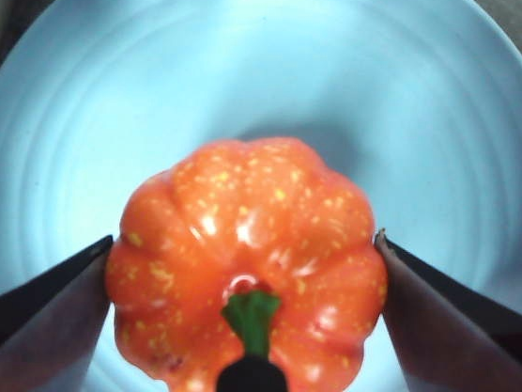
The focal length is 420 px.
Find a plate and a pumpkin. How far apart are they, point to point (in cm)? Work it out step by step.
Plate: at (247, 34), depth ≈ 16.3 cm
Pumpkin: at (247, 214), depth ≈ 10.5 cm
Difference in the image plane ≈ 6.3 cm
Depth difference = 16.3 − 10.5 = 5.8 cm
Total distance = √(difference in the image plane² + depth difference²) = √(6.3² + 5.8²) = 8.6 cm
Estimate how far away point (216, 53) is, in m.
0.164
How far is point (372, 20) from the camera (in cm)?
15.1
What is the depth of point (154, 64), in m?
0.164
